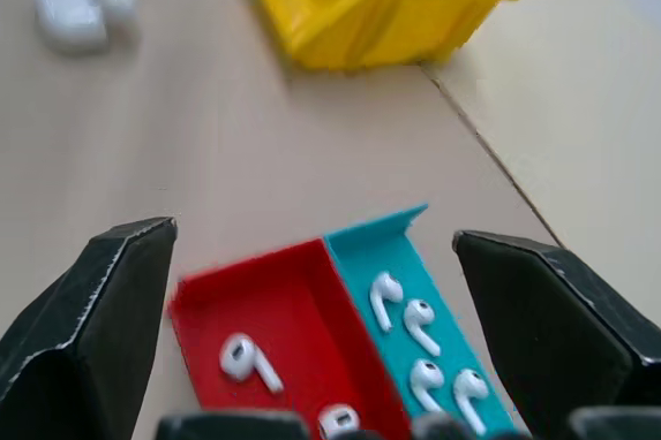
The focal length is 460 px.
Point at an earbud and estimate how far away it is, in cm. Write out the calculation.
Pixel: (241, 357)
Edges: (236, 380), (264, 355)
Size in pixels = √((264 - 236)² + (380 - 355)²) = 38 px
Real size ≈ 1.6 cm
Depth = focal length · real size / size in pixels = 460 · 1.6 / 38 = 19.4 cm
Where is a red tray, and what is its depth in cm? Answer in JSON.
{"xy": [283, 297], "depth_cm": 23.4}
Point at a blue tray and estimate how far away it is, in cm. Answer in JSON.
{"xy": [367, 249], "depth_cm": 26.2}
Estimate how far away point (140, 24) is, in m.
0.305
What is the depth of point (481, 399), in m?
0.226
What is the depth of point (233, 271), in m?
0.214
